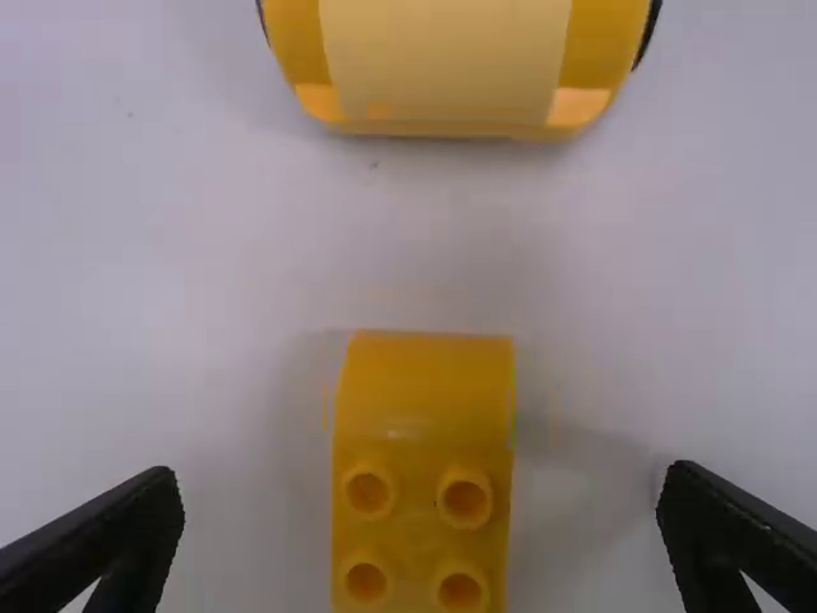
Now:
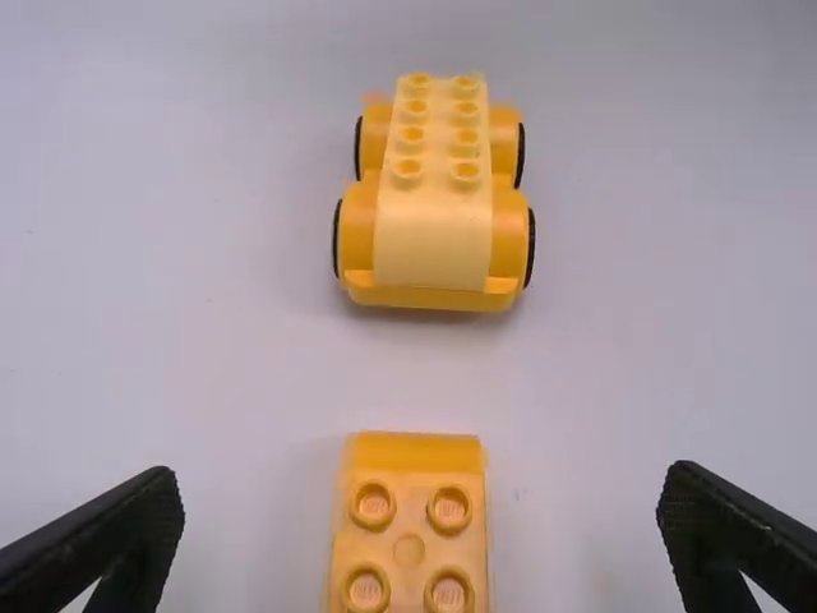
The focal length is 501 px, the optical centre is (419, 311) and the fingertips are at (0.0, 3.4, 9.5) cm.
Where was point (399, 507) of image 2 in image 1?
[403, 489]
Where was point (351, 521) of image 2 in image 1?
[350, 501]
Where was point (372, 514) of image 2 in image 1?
[372, 494]
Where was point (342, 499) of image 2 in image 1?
[338, 471]
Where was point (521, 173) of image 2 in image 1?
out of view
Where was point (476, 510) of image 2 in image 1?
[493, 498]
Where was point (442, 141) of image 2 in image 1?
out of view
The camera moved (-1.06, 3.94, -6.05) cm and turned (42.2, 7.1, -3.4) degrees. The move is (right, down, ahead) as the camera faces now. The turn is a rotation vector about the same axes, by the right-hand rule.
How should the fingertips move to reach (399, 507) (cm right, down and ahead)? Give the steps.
Same point in image 1: (403, 489)
Lens distortion: small
Corrected for the turn = (403, 489) rotated by (-42.2, -7.1, 3.4) degrees = (247, 1254)
Disparity in y = 1254 - 507 = 747 px
Pixels from centre = 1254 - 311 = 943 px
Depth = (focal length * move down - pixels from centre * move ahead) / disparity = (501 * 3.94 - 943 * (-6.05)) / 747 = (1973.94 - (-5705.15)) / 747 = 7679.09 / 747 = 10.3 cm
Right of the camera = (x - centre x) * depth / focal length = (399 - 419) * 10.3 / 501 = -0.4 cm
Down from the camera = (y - centre y) * depth / focal length = (507 - 311) * 10.3 / 501 = 4.0 cm
From the fingertips = (right, down, depth) - fingertips = (-0.4, 4.0, 10.3) - (0.0, 3.4, 9.5) = (-0.4, 0.6, 0.8) cm
Between the fingers? yes
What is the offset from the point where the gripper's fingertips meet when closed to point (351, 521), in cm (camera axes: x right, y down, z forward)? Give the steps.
Same point in image 1: (350, 501)
Lens distortion: small
Corrected for the turn = (350, 501) rotated by (-42.2, -7.1, 3.4) degrees = (125, 1314)
Disparity in y = 1314 - 521 = 793 px
Pixels from centre = 1314 - 311 = 1003 px
Depth = (focal length * move down - pixels from centre * move ahead) / disparity = (501 * 3.94 - 1003 * (-6.05)) / 793 = (1973.94 - (-6068.15)) / 793 = 8042.09 / 793 = 10.1 cm
Right of the camera = (x - centre x) * depth / focal length = (351 - 419) * 10.1 / 501 = -1.4 cm
Down from the camera = (y - centre y) * depth / focal length = (521 - 311) * 10.1 / 501 = 4.2 cm
From the fingertips = (right, down, depth) - fingertips = (-1.4, 4.2, 10.1) - (0.0, 3.4, 9.5) = (-1.4, 0.8, 0.6) cm
Between the fingers? maybe
